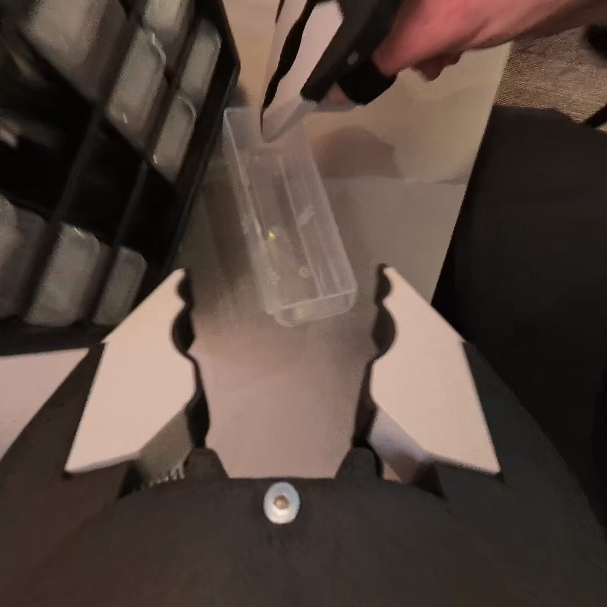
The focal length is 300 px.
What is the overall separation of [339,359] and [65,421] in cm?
19.8

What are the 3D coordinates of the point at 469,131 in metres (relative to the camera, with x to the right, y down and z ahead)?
(0.136, -0.144, 0.254)

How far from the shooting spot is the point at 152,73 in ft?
0.539

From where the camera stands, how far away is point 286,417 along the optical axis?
0.788ft

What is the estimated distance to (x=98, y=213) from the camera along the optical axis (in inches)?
6.72

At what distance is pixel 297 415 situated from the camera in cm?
24.0

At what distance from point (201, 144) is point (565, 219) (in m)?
0.307

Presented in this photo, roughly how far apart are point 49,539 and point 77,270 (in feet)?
0.486

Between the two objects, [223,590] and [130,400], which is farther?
[130,400]

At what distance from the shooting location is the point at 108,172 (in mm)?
169

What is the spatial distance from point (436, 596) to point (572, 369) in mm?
267

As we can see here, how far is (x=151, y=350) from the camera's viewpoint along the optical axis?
0.082m

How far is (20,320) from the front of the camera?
0.139m

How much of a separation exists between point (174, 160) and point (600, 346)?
344mm

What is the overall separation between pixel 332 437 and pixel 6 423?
0.284 m

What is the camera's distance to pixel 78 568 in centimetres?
4.1

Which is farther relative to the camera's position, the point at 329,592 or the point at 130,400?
the point at 130,400

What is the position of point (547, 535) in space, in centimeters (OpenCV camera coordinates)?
(4.0, 3.8, 5.3)

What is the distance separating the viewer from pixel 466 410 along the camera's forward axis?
72 mm

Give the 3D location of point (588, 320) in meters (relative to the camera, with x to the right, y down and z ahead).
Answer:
(0.214, 0.012, 0.242)
